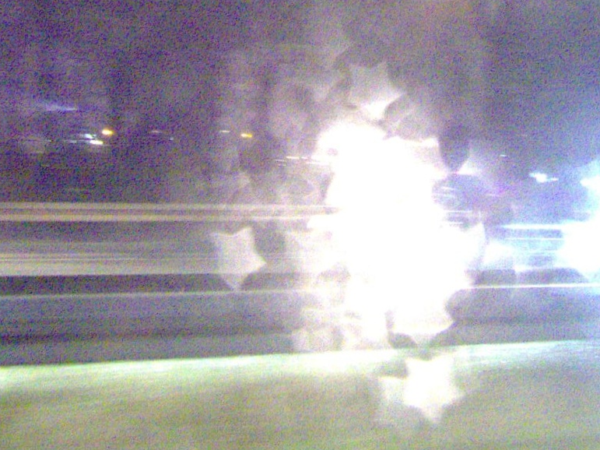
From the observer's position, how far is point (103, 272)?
32.0 ft

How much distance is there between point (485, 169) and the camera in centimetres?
4035

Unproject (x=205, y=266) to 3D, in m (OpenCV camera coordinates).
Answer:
(-1.28, 0.53, 10.53)

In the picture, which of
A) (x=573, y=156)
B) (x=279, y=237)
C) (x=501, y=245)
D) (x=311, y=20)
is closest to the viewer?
(x=501, y=245)

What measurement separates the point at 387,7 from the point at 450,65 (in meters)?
3.21

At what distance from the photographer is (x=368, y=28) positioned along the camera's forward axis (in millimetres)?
19623

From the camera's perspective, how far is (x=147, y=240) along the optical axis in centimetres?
1324

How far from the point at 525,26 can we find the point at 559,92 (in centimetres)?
452

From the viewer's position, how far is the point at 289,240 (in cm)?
1379

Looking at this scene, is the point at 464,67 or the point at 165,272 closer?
the point at 165,272

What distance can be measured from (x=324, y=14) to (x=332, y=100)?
201cm

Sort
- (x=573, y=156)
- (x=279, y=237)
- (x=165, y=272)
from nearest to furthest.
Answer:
1. (x=165, y=272)
2. (x=279, y=237)
3. (x=573, y=156)

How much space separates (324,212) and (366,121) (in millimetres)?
4759

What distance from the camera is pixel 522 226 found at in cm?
1110

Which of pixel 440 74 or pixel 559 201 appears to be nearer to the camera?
pixel 559 201

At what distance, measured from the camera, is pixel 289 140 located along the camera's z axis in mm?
30497

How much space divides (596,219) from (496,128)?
24970 millimetres

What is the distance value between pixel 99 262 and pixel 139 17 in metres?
9.42

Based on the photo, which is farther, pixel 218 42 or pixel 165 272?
pixel 218 42

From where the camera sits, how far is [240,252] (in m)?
12.7

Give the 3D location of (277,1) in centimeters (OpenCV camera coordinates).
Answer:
(-52, -490, 1714)

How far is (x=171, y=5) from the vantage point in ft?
69.2

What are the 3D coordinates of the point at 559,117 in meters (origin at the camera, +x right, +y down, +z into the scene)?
(11.98, -4.77, 34.95)
